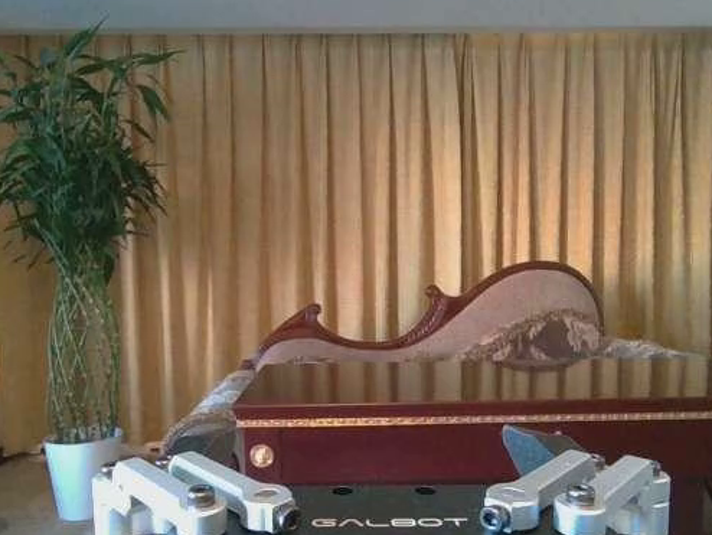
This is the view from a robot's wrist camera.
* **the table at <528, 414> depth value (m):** 1.06
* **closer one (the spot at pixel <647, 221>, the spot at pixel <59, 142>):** spot at pixel <59, 142>
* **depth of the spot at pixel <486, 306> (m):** 2.67
